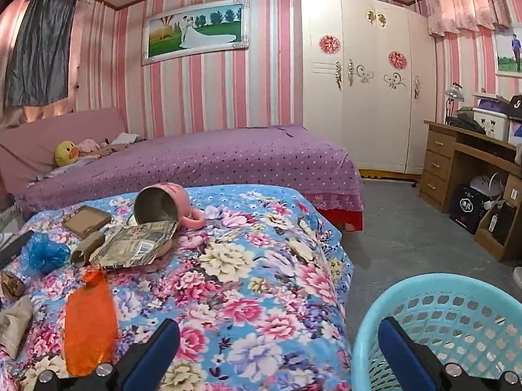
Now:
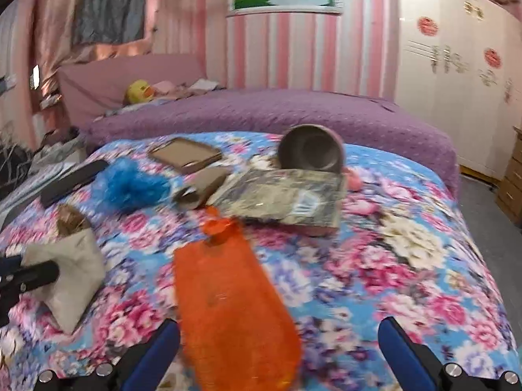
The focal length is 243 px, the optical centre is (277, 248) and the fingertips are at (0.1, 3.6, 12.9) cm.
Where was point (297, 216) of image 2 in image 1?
[132, 260]
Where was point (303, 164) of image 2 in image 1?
[162, 216]
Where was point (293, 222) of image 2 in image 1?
[129, 265]
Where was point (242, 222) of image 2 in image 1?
[104, 270]
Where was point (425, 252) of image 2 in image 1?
[233, 268]
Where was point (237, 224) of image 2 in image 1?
[102, 272]
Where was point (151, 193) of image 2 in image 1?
[57, 258]
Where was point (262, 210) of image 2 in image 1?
[115, 260]
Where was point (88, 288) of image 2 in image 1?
[22, 326]
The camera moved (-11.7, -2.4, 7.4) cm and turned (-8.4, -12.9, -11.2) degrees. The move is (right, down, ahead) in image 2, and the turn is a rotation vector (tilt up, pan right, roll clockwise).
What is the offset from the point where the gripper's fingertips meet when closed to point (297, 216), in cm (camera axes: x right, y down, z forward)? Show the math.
Match in image 1: (132, 260)
Lens distortion: too large to triangulate
Depth ≈ 19.0 cm
Right of the camera = (x - centre x) × depth / focal length = (297 - 277) × 19.0 / 243 = 1.6 cm
Down from the camera = (y - centre y) × depth / focal length = (216 - 248) × 19.0 / 243 = -2.5 cm
From the fingertips = (right, down, depth) - fingertips = (1.6, -2.5, 19.0) - (0.1, 3.6, 12.9) = (1.5, -6.1, 6.1) cm
Between the fingers? no
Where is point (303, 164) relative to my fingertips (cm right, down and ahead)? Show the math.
Match in image 1: (162, 216)
Lens distortion: too large to triangulate
Depth ≈ 27.2 cm
Right of the camera ≈ 3.1 cm
Down from the camera ≈ -9.9 cm
From the fingertips = (right, down, depth) - fingertips = (3.1, -9.9, 27.2) - (0.1, 3.6, 12.9) = (3.0, -13.5, 14.3) cm
Between the fingers? no
